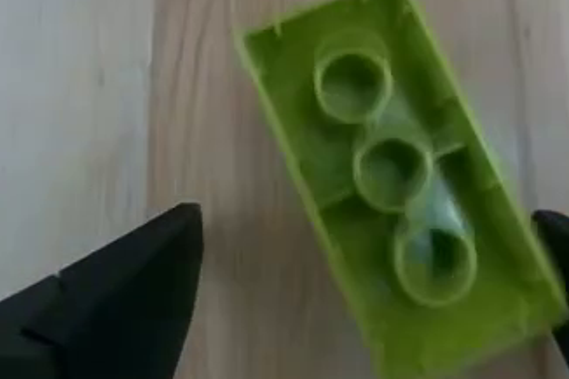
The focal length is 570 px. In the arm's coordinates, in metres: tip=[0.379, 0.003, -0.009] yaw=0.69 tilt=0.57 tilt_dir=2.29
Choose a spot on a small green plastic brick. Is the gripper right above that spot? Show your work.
Small green plastic brick: pixel (444, 271)
Where the gripper would land: (372, 232)
Error right in the image: about 0.010 m
Error up in the image: about -0.007 m
Image right, in the arm's axes = (cos(yaw), sin(yaw)) = (cos(0.69), sin(0.69)) = (0.771, 0.637)
Image up, in the arm's axes = (-sin(yaw), cos(yaw)) = (-0.637, 0.771)
Move = error right * image right + error up * image up = 0.010 * (0.771, 0.637) + (-0.007) * (-0.637, 0.771) = (0.012, 0.001) m
Goal = tip + move = (0.379, 0.003) + (0.012, 0.001) = (0.391, 0.004) m
Length of the move = sqrt(0.012^2 + 0.001^2) = 0.012 m
Lined up (within 0.02 m)? 0.012 < 0.02, so yes
